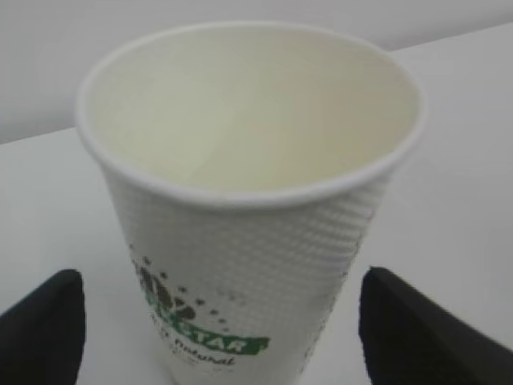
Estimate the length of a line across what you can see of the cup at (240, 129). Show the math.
Real size: about 10.0 cm
Opposite edges: (149, 314), (293, 25)
Apparent size = sqrt((293 - 149)^2 + (314 - 25)^2) = 323 px
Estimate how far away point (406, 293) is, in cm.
9.5
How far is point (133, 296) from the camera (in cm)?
20.7
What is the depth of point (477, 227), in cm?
24.0
